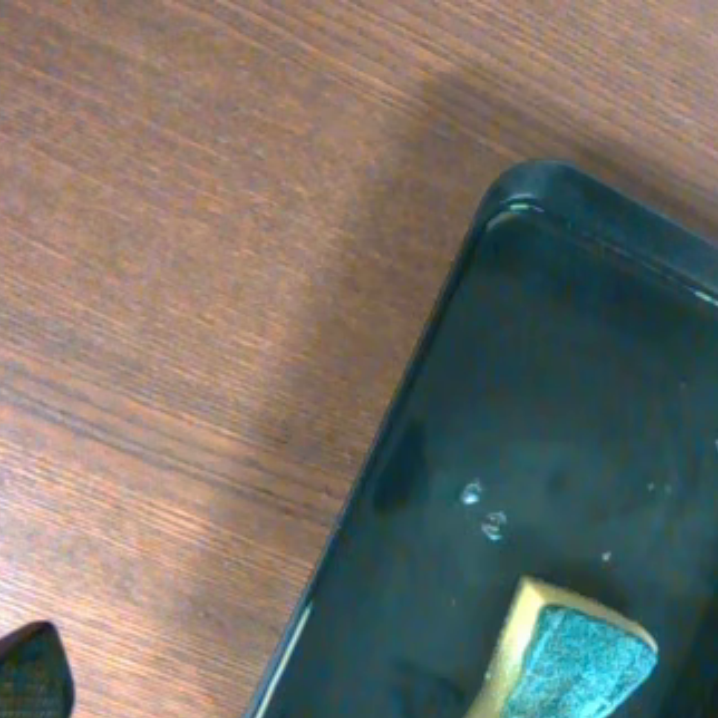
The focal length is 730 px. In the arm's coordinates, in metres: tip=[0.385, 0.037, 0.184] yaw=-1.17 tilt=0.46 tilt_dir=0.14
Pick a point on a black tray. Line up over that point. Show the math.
Black tray: pixel (667, 411)
Where the gripper would land: (365, 487)
Gap right in the picture ≈ 0.124 m
Gap up in the picture ≈ 0.029 m
Picture right, in the arm's axes = (cos(yaw), sin(yaw)) = (cos(-1.17), sin(-1.17)) = (0.390, -0.921)
Picture up, in the arm's axes = (-sin(yaw), cos(yaw)) = (0.921, 0.390)
Move = gap right · picture right + gap up · picture up = 0.124 · (0.390, -0.921) + 0.029 · (0.921, 0.390) = (0.075, -0.103) m
New position = tip + move = (0.385, 0.037) + (0.075, -0.103) = (0.460, -0.066) m
Distance to move = √(0.075² + (-0.103)²) = 0.127 m
Lined up already (within 0.02 m)? 0.127 ≥ 0.02, so no
